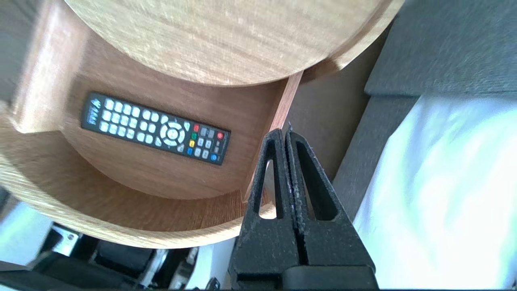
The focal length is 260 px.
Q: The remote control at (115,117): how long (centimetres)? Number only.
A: 18.4
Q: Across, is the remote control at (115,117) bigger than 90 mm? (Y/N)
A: N
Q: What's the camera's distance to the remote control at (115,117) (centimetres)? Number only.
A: 33.1
